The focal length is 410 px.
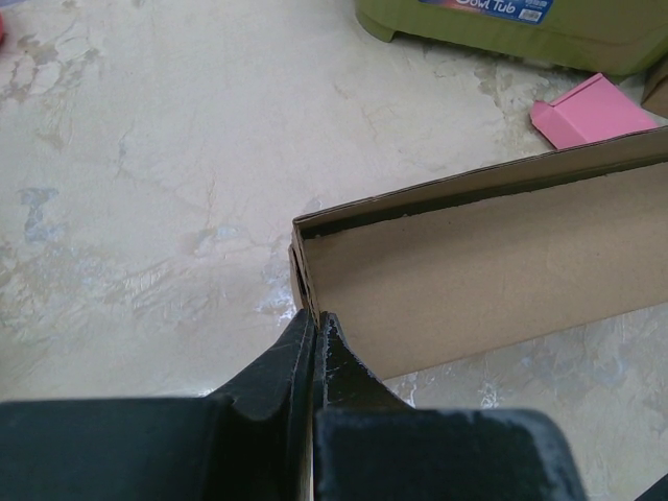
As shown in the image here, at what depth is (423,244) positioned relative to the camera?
0.580 feet

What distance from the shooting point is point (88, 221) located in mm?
354

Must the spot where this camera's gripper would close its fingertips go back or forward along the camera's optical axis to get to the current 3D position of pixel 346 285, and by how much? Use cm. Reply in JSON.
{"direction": "forward", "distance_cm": 2.8}

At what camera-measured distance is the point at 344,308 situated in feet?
0.56

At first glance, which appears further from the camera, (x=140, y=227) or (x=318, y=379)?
(x=140, y=227)

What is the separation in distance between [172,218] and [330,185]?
0.475ft

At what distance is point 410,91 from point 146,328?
34.2 cm

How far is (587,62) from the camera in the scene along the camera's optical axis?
0.41 metres

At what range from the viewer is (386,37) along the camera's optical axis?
1.456 ft

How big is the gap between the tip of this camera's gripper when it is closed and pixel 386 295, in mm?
37

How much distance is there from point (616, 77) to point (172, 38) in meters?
0.48

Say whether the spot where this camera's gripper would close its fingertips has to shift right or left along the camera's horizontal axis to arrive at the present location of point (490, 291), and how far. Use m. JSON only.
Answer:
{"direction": "right", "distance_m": 0.069}

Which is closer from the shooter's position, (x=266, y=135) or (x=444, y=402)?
(x=444, y=402)

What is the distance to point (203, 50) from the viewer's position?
43.0 cm

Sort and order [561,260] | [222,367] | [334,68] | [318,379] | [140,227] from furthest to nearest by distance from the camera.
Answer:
1. [334,68]
2. [140,227]
3. [222,367]
4. [561,260]
5. [318,379]

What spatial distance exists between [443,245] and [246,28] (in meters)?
0.39

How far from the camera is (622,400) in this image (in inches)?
12.97

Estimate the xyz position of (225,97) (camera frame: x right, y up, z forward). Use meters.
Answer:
(-0.116, 0.158, 0.410)

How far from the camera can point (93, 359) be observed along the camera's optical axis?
31.4 cm

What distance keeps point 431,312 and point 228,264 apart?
226 millimetres

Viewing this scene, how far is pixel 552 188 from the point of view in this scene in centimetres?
18.5

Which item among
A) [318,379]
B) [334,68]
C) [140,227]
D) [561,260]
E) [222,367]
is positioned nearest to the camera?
[318,379]

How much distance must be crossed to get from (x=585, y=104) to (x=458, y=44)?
0.498ft

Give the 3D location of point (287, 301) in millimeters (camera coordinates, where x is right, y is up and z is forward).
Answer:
(-44, -39, 340)

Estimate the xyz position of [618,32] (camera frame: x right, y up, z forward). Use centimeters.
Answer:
(26.0, 20.7, 37.6)

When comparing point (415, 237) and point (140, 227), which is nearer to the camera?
point (415, 237)

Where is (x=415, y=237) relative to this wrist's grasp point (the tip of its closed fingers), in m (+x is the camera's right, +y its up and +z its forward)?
(0.041, 0.032, 0.030)
